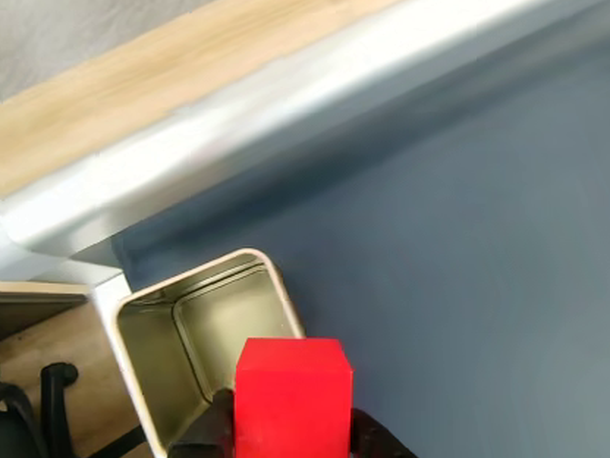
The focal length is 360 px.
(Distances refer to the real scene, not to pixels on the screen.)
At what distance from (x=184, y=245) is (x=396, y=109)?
14.8 centimetres

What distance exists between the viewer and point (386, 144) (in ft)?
0.737

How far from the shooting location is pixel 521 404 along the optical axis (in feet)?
0.751

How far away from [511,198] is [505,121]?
46mm

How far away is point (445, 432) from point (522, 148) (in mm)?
179

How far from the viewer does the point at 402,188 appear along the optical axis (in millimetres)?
225

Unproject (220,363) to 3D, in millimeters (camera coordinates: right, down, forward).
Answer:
(-51, 82, 207)

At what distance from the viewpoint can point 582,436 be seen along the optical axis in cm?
23.4

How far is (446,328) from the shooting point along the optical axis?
226 millimetres

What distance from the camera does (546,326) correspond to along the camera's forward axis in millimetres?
234

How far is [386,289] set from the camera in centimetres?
22.2

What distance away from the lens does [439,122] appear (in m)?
0.229

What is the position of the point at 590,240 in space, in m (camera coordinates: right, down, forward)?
(0.174, 0.009, 0.239)

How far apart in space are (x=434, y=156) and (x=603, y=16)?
4.95 inches

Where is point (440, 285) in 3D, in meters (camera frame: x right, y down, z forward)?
(0.082, 0.036, 0.226)

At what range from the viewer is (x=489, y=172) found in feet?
0.761

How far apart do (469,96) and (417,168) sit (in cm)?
5.1

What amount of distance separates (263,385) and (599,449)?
0.262 meters
